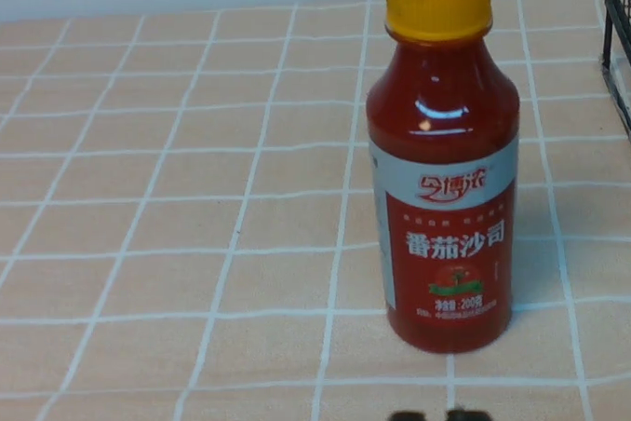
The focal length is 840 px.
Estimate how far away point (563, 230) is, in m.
0.370
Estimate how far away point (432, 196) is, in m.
0.268
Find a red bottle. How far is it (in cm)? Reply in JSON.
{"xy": [441, 107], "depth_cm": 25.3}
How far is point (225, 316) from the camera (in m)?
0.339
